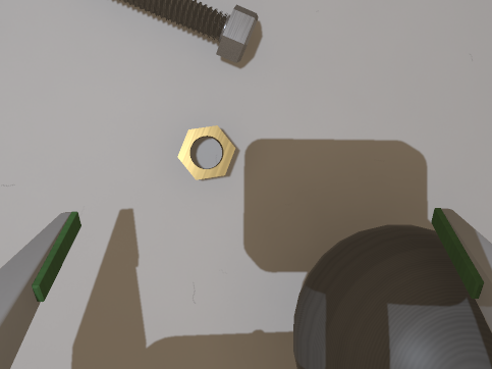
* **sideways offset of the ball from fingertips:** Right 4 cm
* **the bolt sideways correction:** Left 3 cm
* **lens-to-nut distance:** 17 cm
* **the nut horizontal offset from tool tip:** Left 1 cm
